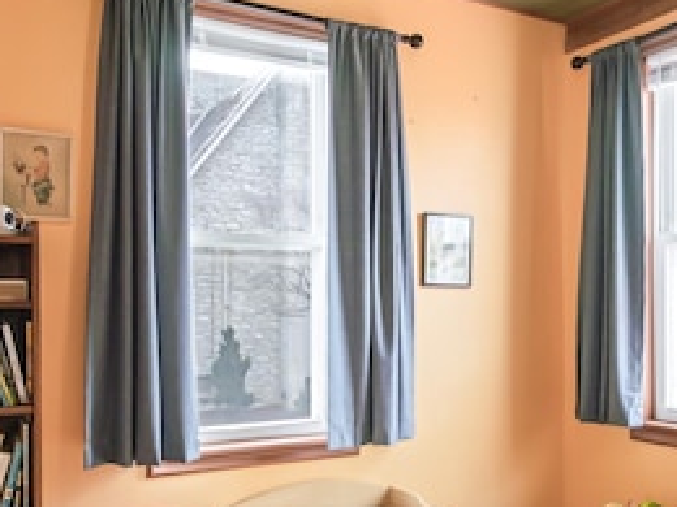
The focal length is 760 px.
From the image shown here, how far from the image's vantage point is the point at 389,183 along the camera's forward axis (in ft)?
10.7

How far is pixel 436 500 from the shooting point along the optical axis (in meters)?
3.41

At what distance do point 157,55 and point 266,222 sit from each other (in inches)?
30.1

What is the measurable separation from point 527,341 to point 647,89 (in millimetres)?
1278

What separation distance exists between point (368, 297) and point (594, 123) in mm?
1438

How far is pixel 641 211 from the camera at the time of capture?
3.45 meters

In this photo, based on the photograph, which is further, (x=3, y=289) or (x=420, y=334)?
(x=420, y=334)

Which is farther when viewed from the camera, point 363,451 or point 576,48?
point 576,48

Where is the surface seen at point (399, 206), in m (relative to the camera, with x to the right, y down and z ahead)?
(0.26, -0.19, 3.27)

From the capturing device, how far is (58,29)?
2.75m

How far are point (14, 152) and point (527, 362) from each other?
2489 millimetres

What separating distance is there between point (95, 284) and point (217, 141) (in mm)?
803

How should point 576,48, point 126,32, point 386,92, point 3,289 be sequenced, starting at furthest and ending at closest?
point 576,48
point 386,92
point 126,32
point 3,289

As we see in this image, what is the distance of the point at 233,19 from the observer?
3063mm

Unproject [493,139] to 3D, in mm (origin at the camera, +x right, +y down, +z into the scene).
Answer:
(744, -535, 3751)

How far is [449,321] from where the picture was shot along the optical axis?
139 inches

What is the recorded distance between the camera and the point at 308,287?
3260mm

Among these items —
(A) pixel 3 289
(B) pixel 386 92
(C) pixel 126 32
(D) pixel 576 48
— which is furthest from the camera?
(D) pixel 576 48

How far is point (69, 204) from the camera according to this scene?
2706 mm

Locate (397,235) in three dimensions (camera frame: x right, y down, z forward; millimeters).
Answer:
(246, -66, 3242)

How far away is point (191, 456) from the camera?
2.68 metres

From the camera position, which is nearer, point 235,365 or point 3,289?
point 3,289

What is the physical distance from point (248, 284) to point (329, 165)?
1.95 feet
